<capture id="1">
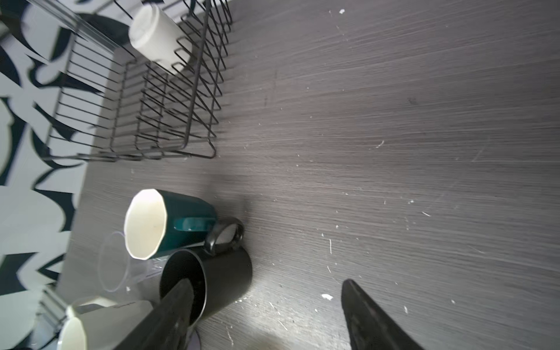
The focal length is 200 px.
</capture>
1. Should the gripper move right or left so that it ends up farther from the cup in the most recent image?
right
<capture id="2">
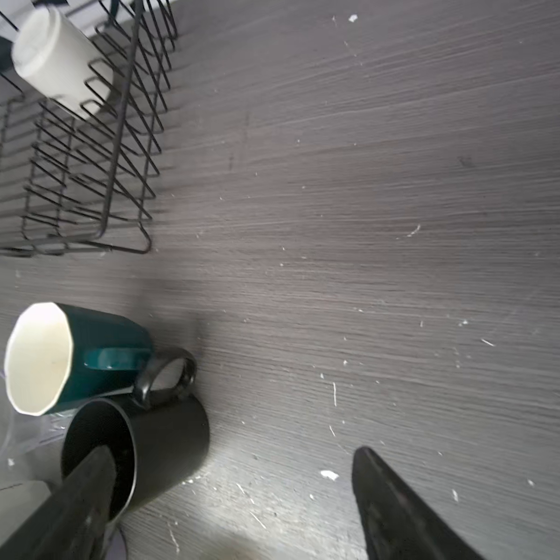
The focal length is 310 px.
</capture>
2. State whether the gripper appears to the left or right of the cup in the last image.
right
